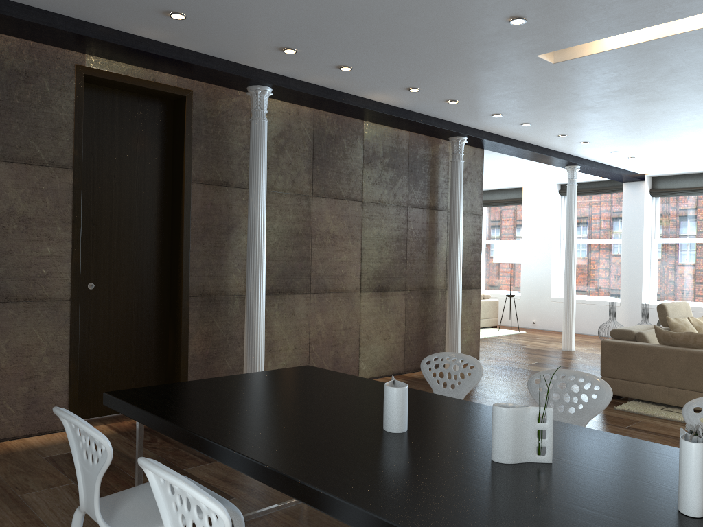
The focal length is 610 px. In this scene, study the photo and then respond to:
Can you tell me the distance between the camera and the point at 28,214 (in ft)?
14.6

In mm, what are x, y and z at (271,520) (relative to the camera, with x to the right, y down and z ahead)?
(-414, 1330, 3149)

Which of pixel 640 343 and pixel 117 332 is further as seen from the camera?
pixel 640 343

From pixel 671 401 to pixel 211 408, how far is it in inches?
192

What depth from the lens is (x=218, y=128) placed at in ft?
18.1

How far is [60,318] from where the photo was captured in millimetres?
4613

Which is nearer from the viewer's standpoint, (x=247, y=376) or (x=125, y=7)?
(x=247, y=376)

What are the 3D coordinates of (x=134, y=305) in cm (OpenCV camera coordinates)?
(-187, 36, 525)

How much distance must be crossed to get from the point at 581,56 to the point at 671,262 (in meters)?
7.50

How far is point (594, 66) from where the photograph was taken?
16.5 ft

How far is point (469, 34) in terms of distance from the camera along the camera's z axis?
4.38 meters

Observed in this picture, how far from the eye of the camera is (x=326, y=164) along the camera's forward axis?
6.39 meters

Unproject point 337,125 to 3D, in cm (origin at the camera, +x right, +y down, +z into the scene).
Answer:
(-15, -147, 649)

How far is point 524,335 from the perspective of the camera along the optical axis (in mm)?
11392

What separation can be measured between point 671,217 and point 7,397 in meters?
10.8

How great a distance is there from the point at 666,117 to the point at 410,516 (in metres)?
6.57

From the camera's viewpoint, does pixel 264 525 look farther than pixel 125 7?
No

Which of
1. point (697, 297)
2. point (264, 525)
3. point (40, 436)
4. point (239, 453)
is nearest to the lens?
point (239, 453)

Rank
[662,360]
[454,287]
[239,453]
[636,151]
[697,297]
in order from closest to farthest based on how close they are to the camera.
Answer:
[239,453] < [662,360] < [454,287] < [636,151] < [697,297]

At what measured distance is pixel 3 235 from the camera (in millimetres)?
4336

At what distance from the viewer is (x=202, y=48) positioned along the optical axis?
4790 mm

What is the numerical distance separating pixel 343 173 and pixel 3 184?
10.8 ft

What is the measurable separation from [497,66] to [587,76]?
86 centimetres
